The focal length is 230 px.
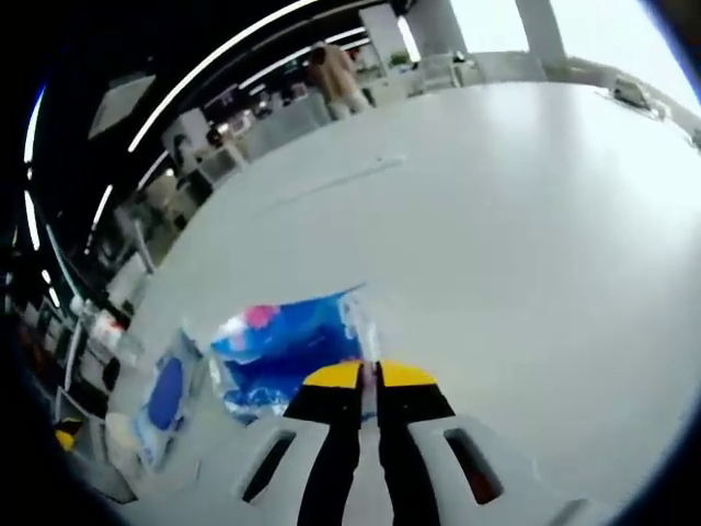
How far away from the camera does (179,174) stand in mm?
2729

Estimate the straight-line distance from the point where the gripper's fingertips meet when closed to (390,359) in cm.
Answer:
2.0

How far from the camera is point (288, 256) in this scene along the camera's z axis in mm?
265

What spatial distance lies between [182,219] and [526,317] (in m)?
4.52

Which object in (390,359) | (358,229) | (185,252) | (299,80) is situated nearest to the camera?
(390,359)

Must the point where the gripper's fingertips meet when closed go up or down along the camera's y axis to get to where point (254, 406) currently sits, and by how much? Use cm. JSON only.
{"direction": "down", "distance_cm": 5.2}

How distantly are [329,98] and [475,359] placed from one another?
2773 mm

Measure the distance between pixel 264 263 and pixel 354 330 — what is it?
194 mm

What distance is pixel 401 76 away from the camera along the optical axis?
2446mm

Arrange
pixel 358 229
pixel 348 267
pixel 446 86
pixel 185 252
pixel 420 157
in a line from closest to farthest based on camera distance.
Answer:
pixel 348 267 → pixel 358 229 → pixel 420 157 → pixel 185 252 → pixel 446 86

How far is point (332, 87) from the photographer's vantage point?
6.666 ft

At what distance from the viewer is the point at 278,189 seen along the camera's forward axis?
0.45 m

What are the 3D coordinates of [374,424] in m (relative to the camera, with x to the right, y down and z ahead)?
(0.008, 0.101, 0.115)

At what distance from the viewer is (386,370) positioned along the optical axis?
9.2 cm

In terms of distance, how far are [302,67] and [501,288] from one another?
351.1 cm

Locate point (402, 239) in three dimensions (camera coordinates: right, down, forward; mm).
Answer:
(38, -17, 216)

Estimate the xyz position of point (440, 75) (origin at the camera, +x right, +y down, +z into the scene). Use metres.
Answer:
(1.005, -2.315, 2.156)

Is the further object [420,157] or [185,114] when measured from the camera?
[185,114]

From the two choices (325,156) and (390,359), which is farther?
(325,156)

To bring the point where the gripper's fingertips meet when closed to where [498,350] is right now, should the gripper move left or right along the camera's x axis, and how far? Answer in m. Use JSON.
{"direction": "right", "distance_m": 0.073}

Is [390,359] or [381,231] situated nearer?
[390,359]

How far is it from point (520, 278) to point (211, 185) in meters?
2.90

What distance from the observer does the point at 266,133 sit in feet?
3.01

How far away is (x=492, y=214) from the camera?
194mm

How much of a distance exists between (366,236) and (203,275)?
0.30m

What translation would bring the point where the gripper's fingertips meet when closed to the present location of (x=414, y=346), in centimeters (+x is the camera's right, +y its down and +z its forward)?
(2.3, 0.3, 1.5)

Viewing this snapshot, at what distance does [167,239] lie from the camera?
2937 mm
